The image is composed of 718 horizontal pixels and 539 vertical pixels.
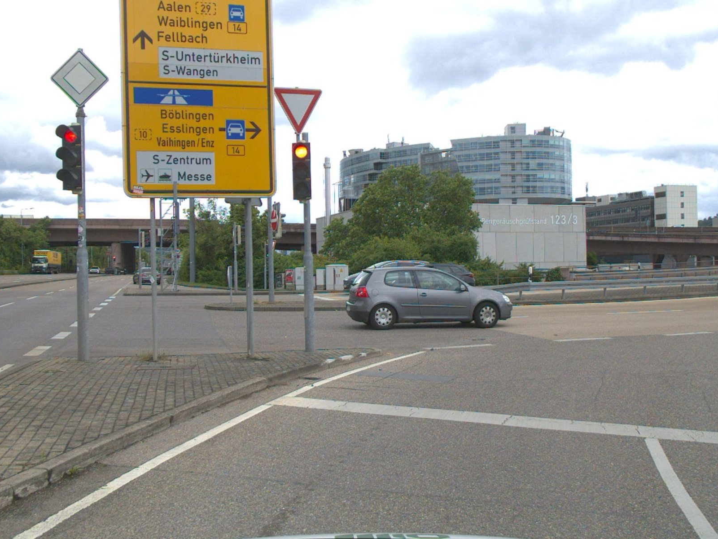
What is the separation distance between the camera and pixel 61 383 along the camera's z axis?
8.37 metres

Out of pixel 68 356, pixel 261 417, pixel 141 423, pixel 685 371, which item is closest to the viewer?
pixel 141 423

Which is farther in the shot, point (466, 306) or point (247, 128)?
point (466, 306)

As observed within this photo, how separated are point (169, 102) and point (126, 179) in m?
1.29

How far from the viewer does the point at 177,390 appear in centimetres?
801

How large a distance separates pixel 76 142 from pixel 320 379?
15.8 feet

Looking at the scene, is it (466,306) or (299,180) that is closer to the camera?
(299,180)

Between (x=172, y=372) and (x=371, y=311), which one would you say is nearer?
(x=172, y=372)

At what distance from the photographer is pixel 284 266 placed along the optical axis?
54760 millimetres

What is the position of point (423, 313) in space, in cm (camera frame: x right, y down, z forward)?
(155, 101, 1746)

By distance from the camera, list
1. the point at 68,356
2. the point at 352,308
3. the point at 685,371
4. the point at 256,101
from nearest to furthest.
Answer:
the point at 685,371 → the point at 256,101 → the point at 68,356 → the point at 352,308

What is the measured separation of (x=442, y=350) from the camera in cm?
1340

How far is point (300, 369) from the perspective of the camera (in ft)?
31.9

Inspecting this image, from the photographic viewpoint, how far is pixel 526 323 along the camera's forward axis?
18.9 metres

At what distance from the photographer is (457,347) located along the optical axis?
13747mm

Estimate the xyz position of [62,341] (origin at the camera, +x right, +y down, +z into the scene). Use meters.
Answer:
(-6.10, 1.41, 14.85)

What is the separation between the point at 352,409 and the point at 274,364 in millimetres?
2777

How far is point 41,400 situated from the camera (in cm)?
728

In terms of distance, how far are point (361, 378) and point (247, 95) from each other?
178 inches

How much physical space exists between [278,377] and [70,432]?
3.33 meters

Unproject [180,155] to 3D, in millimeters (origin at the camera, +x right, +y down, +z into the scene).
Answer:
(-2676, -1623, 10813)

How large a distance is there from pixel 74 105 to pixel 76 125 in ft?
0.96

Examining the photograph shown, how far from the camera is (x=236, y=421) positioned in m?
7.04
